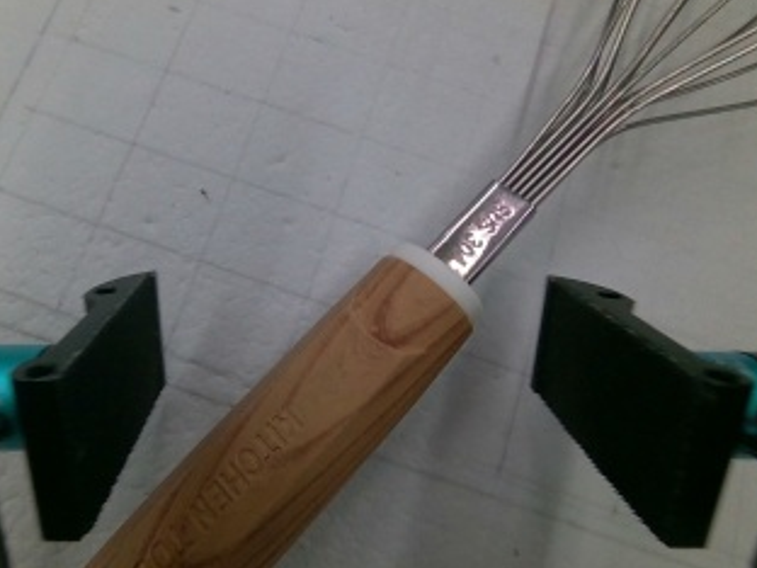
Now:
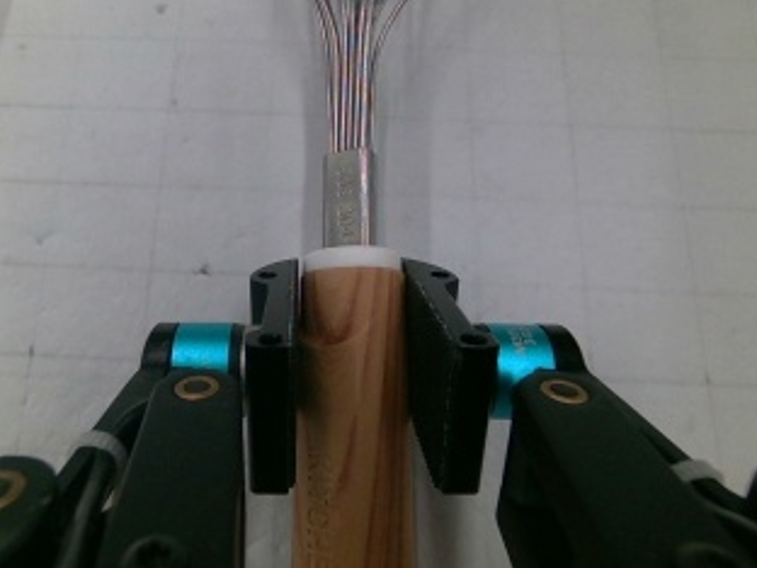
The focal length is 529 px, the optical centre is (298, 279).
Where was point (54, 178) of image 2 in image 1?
out of view
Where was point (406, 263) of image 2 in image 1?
on the gripper
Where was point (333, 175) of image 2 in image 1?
moved
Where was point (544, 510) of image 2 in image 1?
on the gripper
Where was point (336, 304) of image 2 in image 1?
moved
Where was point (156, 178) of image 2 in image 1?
out of view
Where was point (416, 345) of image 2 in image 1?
on the gripper
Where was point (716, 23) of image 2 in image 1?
out of view
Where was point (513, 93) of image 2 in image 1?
out of view
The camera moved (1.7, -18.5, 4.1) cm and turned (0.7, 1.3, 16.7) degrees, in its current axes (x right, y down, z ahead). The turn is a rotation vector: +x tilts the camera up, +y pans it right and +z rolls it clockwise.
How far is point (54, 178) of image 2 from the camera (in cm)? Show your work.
Match in image 1: out of view, so can't triangulate
Estimated depth ≈ 12.1 cm
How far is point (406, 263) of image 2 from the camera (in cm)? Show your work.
Match in image 1: it moves with the camera, so can't triangulate
Estimated depth ≈ 9.3 cm
